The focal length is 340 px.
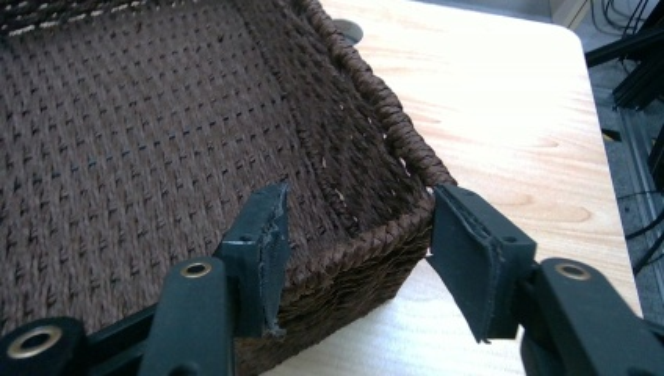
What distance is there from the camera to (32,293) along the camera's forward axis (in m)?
0.200

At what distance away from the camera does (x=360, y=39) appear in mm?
349

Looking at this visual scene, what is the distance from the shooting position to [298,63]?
252 mm

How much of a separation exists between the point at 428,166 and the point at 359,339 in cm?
11.4

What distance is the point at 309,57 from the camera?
0.232 m

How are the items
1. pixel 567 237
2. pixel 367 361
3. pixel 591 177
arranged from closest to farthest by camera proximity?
pixel 367 361, pixel 567 237, pixel 591 177

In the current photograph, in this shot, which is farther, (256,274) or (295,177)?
(295,177)

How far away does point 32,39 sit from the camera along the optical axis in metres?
0.305

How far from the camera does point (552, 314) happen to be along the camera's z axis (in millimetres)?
60

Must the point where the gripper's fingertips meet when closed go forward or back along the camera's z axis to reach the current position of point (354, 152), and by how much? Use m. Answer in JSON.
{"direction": "forward", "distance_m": 0.094}

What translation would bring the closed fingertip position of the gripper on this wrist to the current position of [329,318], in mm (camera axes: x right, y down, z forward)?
(-10, 59, 63)

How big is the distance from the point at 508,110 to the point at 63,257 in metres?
0.357

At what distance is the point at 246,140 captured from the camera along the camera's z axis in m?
0.263

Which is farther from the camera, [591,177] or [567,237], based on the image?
[591,177]

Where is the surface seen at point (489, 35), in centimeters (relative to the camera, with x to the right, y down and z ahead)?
(16.9, -16.4, 35.9)

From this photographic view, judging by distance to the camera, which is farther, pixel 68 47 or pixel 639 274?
pixel 639 274

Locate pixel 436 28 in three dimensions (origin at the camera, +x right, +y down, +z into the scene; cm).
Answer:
(11.3, -17.1, 36.2)

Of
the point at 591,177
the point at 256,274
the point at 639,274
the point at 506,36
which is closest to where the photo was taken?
the point at 256,274

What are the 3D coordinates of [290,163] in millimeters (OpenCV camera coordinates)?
(-30, -19, 255)

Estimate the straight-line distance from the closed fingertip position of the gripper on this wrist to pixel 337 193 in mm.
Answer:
128

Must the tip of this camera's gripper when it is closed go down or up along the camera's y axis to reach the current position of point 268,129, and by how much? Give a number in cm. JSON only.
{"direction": "up", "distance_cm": 5.6}

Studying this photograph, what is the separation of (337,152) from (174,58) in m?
0.189

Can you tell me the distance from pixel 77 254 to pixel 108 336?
0.195 m

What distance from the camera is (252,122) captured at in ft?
0.894

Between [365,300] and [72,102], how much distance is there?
27.8 cm

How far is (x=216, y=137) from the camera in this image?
0.264 meters

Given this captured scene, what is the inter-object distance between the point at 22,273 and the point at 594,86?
5.274ft
